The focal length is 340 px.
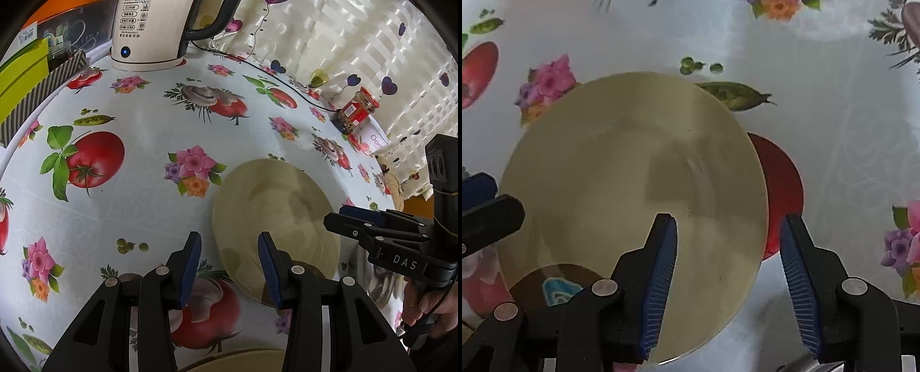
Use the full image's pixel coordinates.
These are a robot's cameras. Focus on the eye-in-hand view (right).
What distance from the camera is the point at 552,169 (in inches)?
7.03

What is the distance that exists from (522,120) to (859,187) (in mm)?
210

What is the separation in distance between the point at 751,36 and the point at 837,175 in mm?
94

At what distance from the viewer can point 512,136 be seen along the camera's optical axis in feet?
0.679

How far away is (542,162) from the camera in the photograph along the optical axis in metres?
0.179

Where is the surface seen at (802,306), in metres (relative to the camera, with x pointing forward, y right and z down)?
(0.087, 0.030, 0.035)

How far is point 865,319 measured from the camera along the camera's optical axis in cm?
6.5

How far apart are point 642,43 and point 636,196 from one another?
0.099m

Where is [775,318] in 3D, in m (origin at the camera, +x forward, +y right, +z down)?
(0.144, 0.037, 0.062)

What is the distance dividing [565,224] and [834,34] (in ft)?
0.605

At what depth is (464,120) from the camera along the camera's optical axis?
22.7 cm

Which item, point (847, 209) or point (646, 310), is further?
point (847, 209)

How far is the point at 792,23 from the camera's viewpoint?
0.576ft

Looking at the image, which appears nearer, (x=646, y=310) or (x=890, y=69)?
(x=646, y=310)

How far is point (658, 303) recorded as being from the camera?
90mm

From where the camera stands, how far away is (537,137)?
0.591ft

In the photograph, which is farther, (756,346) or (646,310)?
(756,346)
